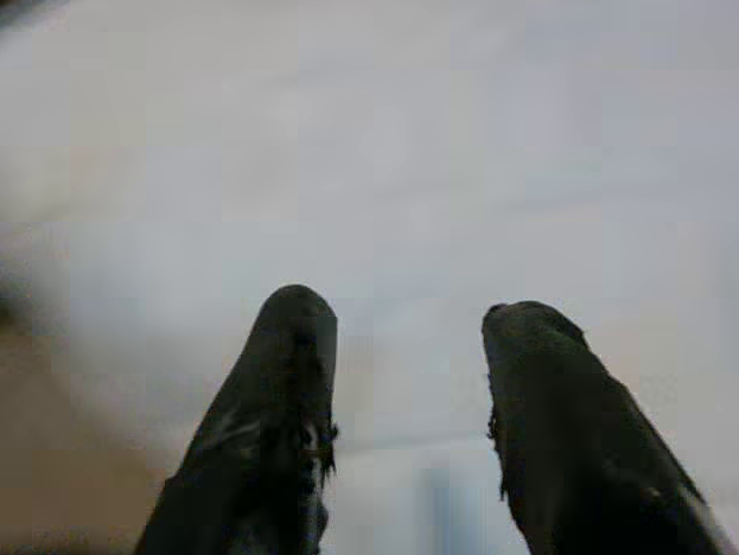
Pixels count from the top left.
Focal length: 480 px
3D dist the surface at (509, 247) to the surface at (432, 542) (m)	0.12
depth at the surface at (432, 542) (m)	0.15
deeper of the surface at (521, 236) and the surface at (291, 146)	surface at (291, 146)
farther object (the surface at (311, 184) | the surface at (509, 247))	surface at (311, 184)
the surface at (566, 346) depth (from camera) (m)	0.07
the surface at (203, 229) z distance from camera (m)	0.27
